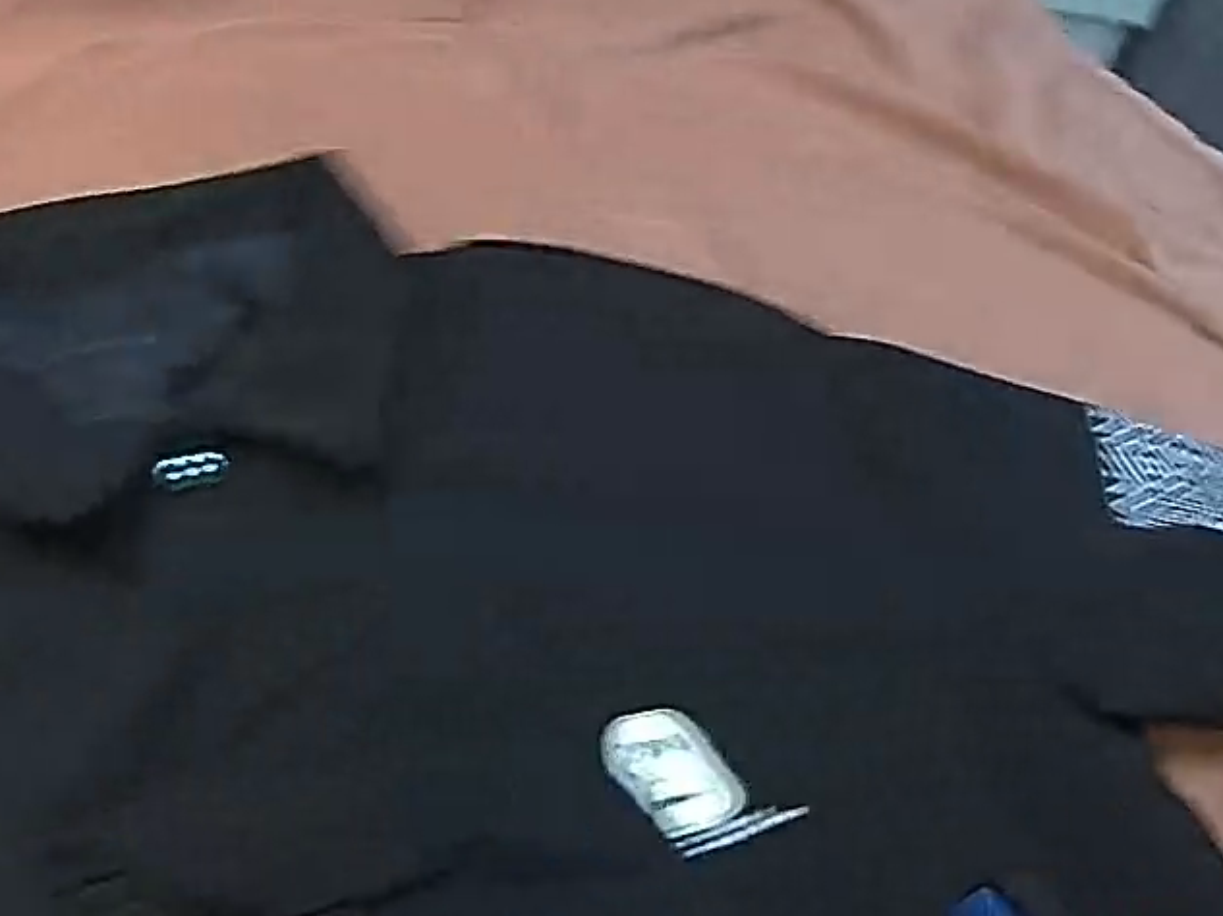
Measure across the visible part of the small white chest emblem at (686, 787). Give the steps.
Physical size ~ 4.5 cm
Edge pixels: (621, 715), (736, 841)
Size in the image = sqrt((736 - 621)**2 + (841 - 715)**2) = 171 px
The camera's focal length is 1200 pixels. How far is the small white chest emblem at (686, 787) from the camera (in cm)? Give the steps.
Depth = focal length * physical size / size in the image = 1200 * 4.5 / 171 = 31.6 cm
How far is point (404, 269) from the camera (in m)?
0.406
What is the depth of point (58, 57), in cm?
50.0
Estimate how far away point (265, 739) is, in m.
0.296
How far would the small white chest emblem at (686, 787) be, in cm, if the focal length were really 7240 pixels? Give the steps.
Depth = focal length * physical size / size in the image = 7240 * 4.5 / 171 = 190.5 cm
